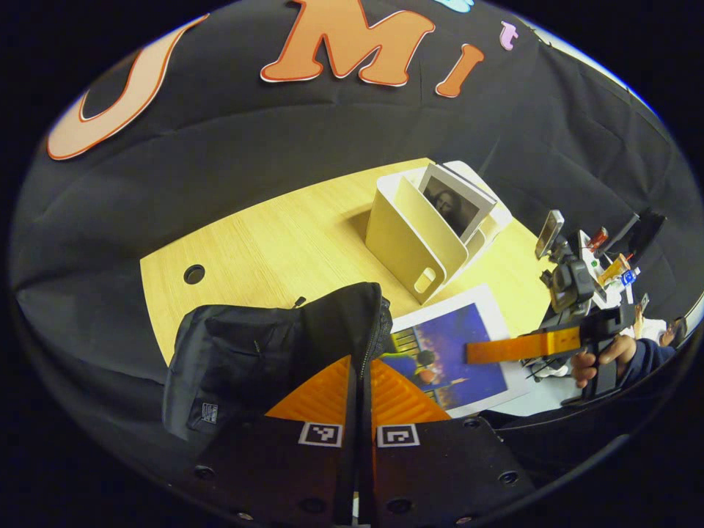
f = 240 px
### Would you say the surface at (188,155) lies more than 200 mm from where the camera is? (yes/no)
yes

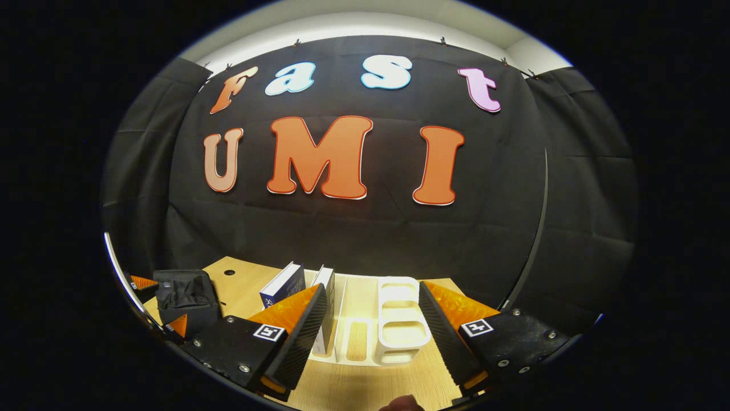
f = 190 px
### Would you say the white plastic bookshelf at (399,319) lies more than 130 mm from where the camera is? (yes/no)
yes

